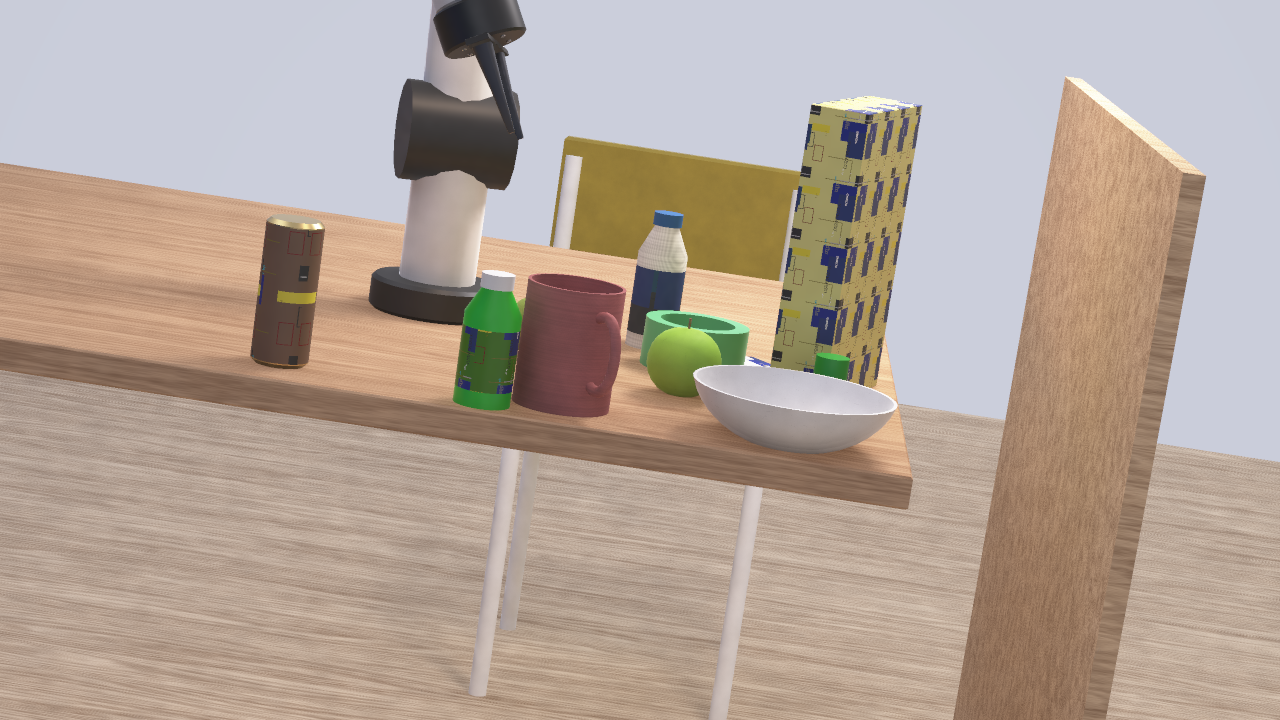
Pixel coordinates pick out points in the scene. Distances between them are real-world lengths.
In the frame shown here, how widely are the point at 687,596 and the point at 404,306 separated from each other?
7.685 ft

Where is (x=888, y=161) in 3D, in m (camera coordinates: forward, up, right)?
(2.695, 0.194, 0.243)

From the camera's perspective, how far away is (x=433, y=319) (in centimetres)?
281.2

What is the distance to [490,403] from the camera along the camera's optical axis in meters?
2.447

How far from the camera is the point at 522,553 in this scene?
15.360ft

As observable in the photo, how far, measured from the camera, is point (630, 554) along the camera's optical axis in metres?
5.317

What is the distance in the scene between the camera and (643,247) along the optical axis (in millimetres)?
2837

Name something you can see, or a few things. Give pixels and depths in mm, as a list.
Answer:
- bottle (657, 274): 2826 mm

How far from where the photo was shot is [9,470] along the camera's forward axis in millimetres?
5259

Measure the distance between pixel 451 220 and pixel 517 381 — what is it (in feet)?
1.236

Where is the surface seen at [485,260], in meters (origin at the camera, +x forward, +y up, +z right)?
(3.256, 0.117, -0.182)

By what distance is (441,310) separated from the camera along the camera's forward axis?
2811 millimetres

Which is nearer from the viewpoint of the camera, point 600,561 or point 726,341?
point 726,341

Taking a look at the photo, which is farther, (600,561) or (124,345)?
(600,561)

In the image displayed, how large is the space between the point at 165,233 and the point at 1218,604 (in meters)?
3.088

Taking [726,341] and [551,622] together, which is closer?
[726,341]

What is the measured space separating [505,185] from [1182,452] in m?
4.572

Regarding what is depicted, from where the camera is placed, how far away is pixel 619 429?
2.448 m
